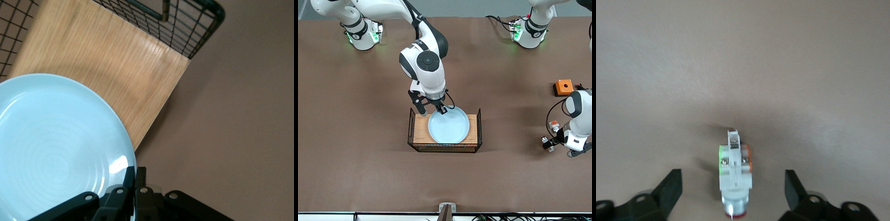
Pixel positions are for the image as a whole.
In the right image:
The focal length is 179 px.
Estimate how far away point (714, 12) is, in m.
0.18
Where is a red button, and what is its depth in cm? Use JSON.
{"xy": [734, 178], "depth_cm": 16.0}
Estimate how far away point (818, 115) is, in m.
0.20
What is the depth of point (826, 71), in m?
0.20
